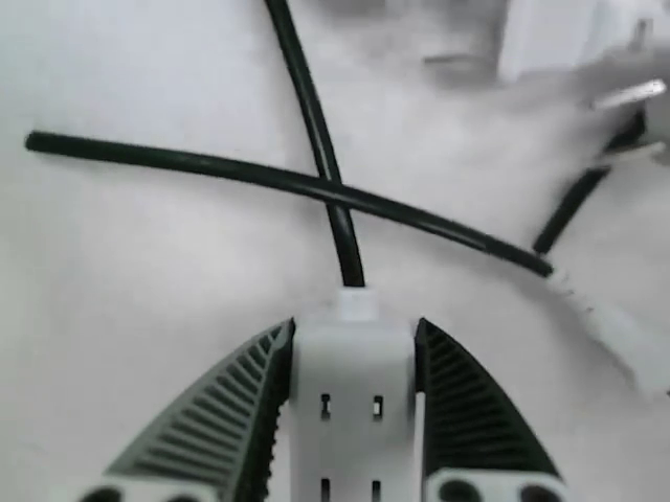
Estimate, in the real 3D scene, the distance from the point at (398, 424) to the white rectangular plastic outlet socket at (350, 403). Give it in m. Reply in plain English.
Somewhere around 0.011 meters.
Of the point at (425, 254) and the white rectangular plastic outlet socket at (350, 403), is the latter farther from the camera? Answer yes or no.
No.
At what distance from the camera does the point at (276, 377) appear in m? Reply in plain English.
It's 0.102 meters away.
Which is the far one, the point at (30, 394) or the point at (383, 472)? Reply in plain English.
The point at (30, 394) is the farther one.
Let me know the depth of the point at (306, 421). Give it in m. Reply in plain English.
I'd estimate 0.105 meters.
